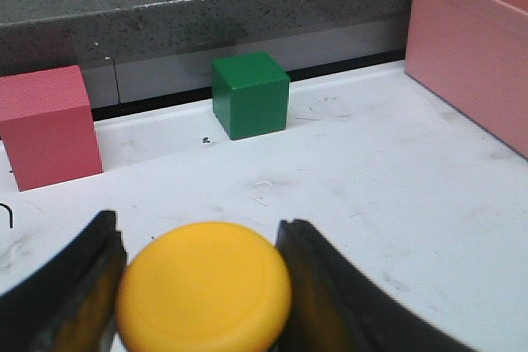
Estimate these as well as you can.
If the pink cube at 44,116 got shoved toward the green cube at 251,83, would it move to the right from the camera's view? Yes.
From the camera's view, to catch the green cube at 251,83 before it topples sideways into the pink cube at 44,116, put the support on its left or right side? Left.
